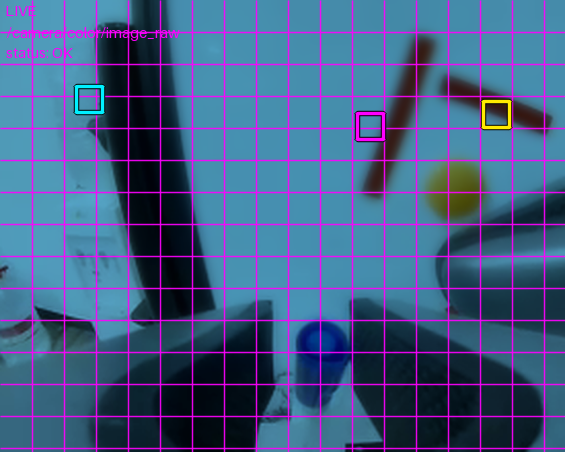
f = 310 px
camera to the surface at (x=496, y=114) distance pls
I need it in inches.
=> 4.7 inches.
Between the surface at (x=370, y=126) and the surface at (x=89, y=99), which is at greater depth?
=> The surface at (x=89, y=99).
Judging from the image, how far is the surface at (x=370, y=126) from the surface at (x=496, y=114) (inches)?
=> 2.4 inches.
